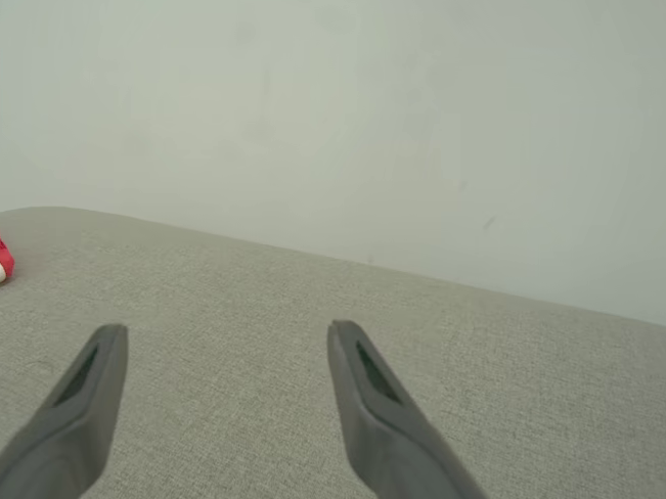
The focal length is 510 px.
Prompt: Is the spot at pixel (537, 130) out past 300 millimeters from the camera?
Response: yep

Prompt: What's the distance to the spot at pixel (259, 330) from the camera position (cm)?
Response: approximately 32.4 centimeters

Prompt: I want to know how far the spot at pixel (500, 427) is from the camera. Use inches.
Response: approximately 10.2 inches

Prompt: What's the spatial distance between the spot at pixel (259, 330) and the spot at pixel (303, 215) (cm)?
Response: approximately 33.6 centimeters

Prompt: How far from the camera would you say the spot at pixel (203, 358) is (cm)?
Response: approximately 29.2 centimeters

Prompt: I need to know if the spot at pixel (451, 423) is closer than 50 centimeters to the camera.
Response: yep

